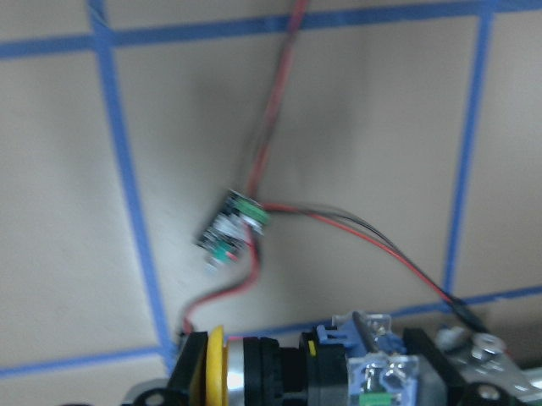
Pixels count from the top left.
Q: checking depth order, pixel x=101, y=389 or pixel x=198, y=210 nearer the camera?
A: pixel x=198, y=210
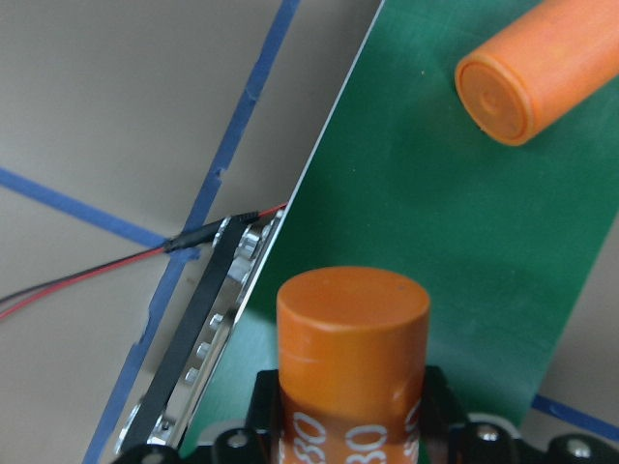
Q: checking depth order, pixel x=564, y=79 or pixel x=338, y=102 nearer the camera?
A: pixel x=564, y=79
